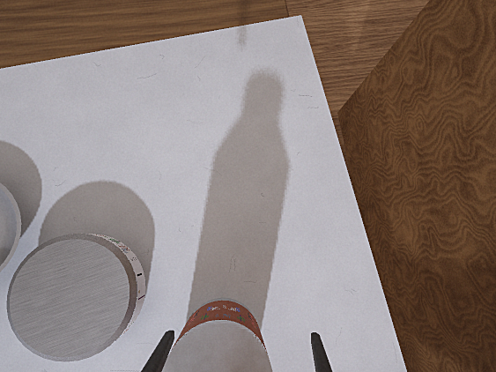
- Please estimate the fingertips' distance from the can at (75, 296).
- 157 millimeters.
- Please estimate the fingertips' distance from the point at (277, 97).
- 224 millimeters.
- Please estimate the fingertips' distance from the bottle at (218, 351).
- 36 millimeters.
